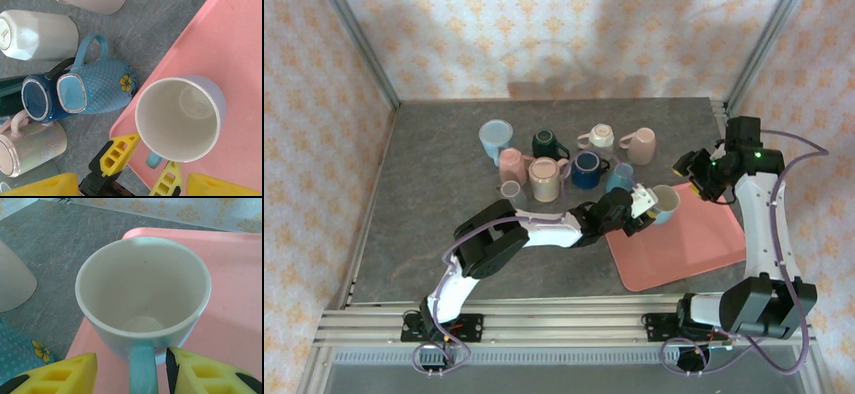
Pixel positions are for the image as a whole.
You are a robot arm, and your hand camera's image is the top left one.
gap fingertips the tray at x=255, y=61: 221 millimeters.
